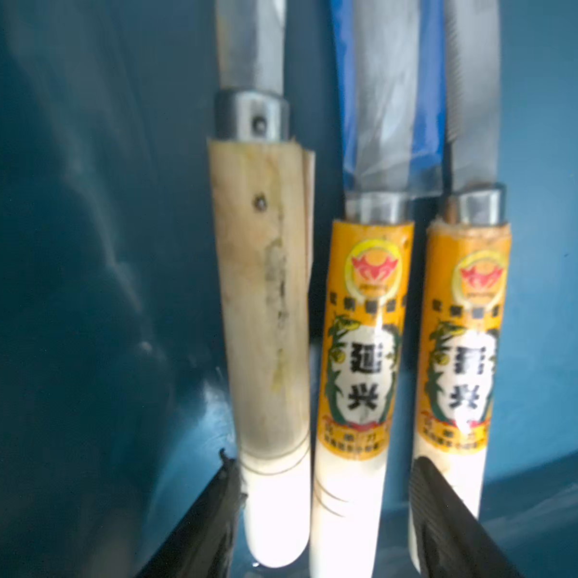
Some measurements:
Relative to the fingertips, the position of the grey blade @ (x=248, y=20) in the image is higher.
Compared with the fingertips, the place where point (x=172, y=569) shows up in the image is lower.
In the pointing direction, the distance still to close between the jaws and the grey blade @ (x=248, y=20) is 2cm.
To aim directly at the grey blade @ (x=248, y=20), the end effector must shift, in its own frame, up.
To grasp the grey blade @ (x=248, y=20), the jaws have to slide left.
